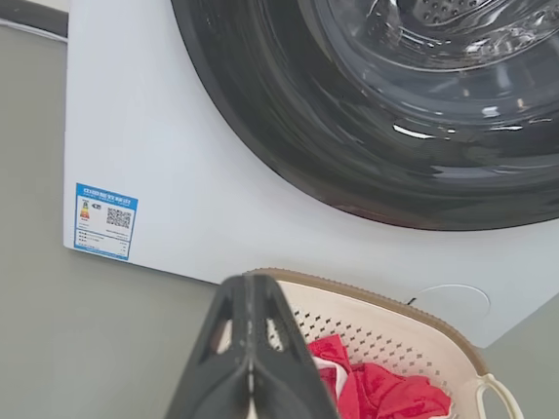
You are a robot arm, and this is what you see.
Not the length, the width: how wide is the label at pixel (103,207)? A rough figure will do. around 7 centimetres
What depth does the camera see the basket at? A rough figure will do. around 57 centimetres
